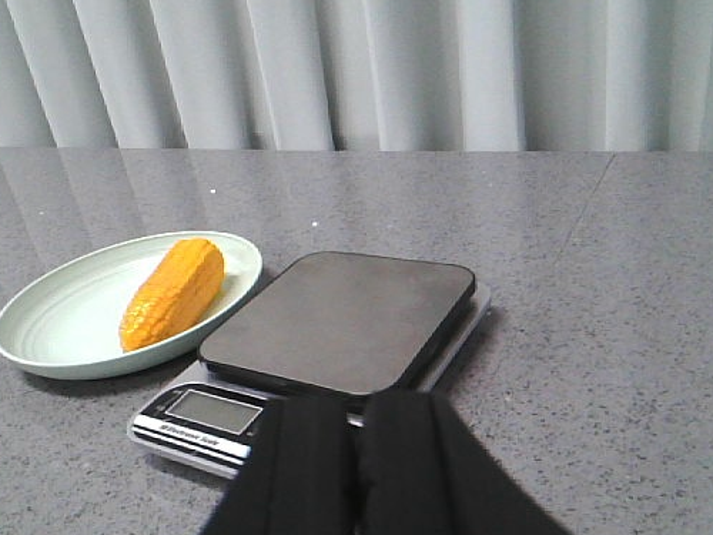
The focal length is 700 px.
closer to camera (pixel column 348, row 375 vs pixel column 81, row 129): pixel column 348, row 375
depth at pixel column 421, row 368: 39.2cm
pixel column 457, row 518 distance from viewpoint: 7.7cm
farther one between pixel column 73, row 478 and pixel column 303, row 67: pixel column 303, row 67
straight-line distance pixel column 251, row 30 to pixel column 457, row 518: 82.9cm
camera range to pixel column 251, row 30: 83.4cm
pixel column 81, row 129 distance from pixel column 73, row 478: 72.3cm
